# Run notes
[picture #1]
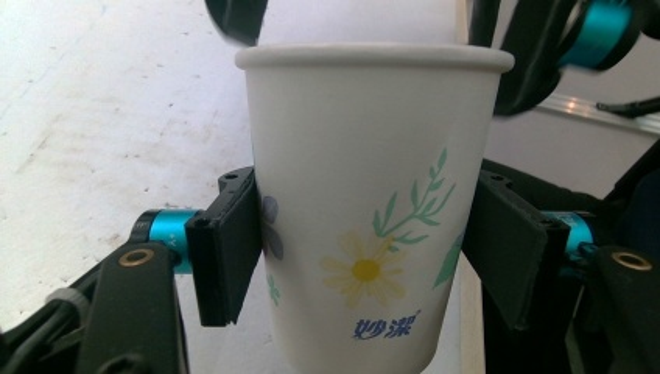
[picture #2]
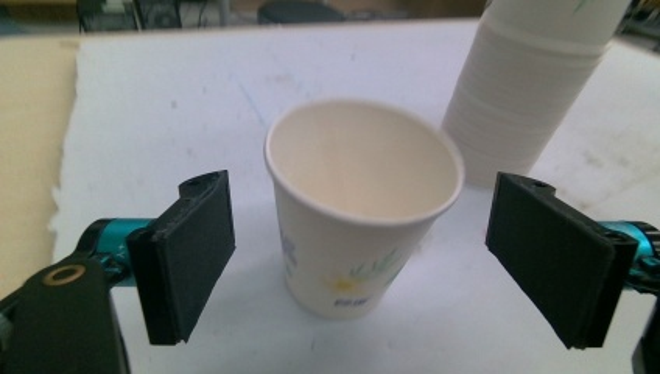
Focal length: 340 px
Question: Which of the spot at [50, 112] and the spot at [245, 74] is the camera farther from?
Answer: The spot at [245, 74].

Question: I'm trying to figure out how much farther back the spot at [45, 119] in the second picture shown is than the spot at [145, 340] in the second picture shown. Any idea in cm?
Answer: 10.7 cm.

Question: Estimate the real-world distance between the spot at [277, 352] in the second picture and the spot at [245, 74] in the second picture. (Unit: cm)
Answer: 26.4 cm.

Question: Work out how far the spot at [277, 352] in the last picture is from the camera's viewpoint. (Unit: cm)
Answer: 14.0 cm.

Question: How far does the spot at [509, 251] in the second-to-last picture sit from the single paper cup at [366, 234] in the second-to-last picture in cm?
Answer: 3.6 cm.

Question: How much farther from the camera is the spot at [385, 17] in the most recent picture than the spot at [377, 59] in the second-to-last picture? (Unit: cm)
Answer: 256.2 cm.

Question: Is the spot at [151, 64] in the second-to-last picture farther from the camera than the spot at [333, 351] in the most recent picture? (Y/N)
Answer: Y.

